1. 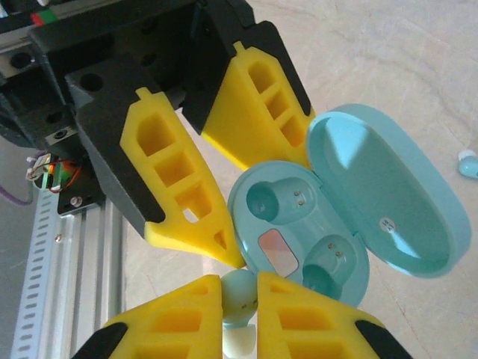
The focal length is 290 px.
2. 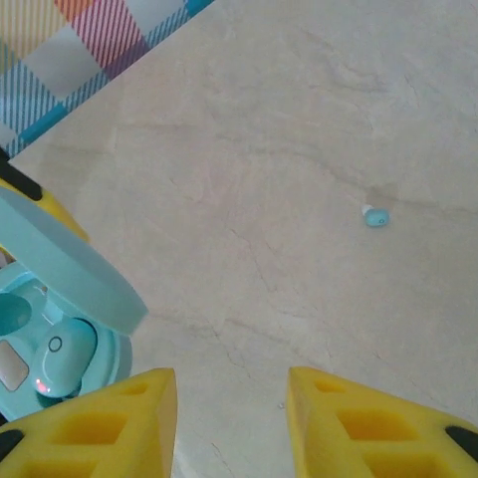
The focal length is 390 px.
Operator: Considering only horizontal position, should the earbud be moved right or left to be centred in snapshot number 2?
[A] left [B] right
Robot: B
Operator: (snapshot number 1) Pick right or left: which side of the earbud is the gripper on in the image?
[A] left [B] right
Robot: A
